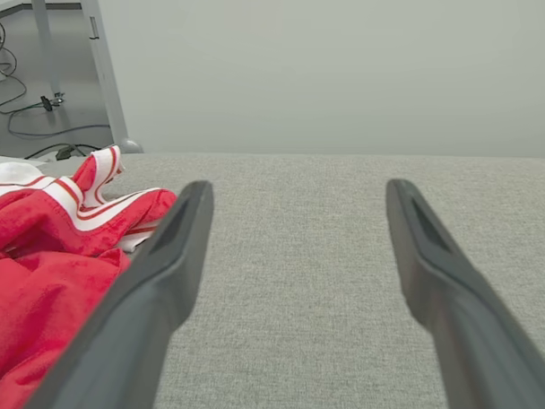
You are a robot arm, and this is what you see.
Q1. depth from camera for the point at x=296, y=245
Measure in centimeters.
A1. 34.4 centimetres

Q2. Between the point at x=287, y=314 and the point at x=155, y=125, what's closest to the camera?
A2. the point at x=287, y=314

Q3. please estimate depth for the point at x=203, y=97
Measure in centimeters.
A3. 70.2 centimetres

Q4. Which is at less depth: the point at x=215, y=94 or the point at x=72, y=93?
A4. the point at x=215, y=94

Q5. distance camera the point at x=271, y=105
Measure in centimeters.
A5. 69.4 centimetres

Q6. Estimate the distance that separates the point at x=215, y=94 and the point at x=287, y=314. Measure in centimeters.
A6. 48.6 centimetres

